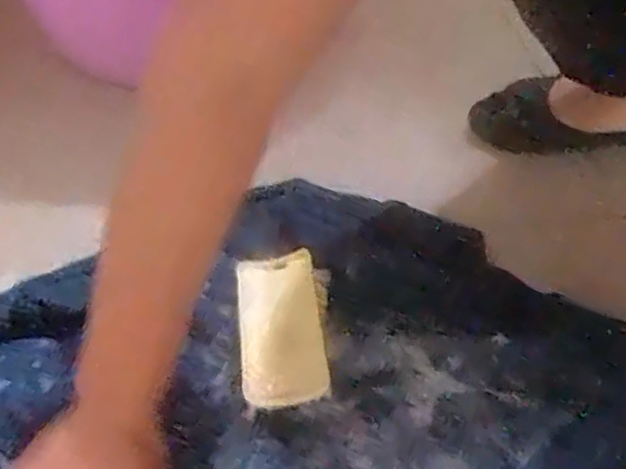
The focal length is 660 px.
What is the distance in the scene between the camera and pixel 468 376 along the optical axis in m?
0.41

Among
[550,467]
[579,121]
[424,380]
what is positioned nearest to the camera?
[550,467]

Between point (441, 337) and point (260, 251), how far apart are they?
134mm

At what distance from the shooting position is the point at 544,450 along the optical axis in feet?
1.23

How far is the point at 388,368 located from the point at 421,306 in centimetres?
5.0

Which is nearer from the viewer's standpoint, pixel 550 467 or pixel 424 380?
pixel 550 467

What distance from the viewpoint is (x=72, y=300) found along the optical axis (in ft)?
1.42

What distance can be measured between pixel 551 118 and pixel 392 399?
28.4 cm

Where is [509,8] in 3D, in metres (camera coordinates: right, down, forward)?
(0.192, -0.221, 0.642)

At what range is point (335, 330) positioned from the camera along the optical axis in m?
0.43

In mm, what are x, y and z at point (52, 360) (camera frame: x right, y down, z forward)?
(-159, 77, 404)

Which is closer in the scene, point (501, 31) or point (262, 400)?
point (262, 400)

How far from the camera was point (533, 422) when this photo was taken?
0.39 m

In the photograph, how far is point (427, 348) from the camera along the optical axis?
1.393 feet

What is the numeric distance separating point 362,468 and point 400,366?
0.224 feet

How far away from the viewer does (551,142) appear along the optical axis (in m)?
0.54

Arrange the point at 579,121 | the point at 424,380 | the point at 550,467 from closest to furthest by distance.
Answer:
the point at 550,467
the point at 424,380
the point at 579,121

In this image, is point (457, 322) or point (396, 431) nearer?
point (396, 431)

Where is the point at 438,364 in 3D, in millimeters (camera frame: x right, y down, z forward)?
(78, 81, 417)

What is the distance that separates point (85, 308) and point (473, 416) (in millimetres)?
250

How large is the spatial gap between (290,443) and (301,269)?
0.368 feet

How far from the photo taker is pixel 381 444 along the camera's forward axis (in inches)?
15.36

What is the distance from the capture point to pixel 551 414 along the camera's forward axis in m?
0.39
